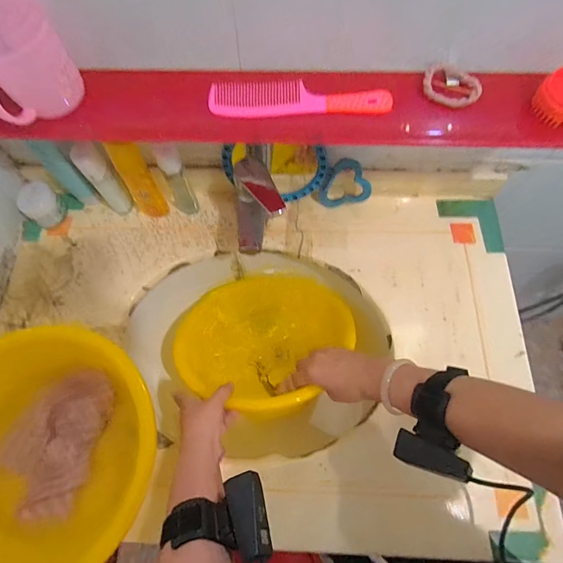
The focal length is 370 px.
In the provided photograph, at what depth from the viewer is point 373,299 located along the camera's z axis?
58.3 cm

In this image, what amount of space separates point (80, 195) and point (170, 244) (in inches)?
7.05

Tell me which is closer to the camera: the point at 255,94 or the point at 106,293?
the point at 255,94

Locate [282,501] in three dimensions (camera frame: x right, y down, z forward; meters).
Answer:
(0.001, 0.277, 0.480)

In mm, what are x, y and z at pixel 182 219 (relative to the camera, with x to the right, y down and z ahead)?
(-171, -107, 632)

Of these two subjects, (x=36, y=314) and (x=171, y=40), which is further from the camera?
(x=36, y=314)

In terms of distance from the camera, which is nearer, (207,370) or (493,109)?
(493,109)

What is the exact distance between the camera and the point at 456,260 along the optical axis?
0.604 metres

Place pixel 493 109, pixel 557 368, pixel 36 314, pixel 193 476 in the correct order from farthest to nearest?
pixel 557 368 → pixel 36 314 → pixel 493 109 → pixel 193 476

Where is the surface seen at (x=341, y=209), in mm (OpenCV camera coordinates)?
(102, -123, 638)

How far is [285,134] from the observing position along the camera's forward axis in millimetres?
429

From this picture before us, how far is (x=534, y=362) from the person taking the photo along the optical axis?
52.17 inches

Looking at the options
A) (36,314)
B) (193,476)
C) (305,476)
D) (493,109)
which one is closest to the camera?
(193,476)

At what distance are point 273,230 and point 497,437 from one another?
1.364 feet

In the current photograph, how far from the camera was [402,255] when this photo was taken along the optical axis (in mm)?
610

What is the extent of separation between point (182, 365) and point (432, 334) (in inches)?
14.79

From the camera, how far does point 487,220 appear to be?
631mm

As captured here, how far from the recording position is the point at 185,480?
0.378m

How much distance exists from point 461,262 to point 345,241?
0.602 feet

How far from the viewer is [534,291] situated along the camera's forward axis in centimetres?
108.1

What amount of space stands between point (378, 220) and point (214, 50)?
1.190 feet

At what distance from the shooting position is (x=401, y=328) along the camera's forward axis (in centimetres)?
56.9

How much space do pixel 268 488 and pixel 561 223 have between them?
838 mm
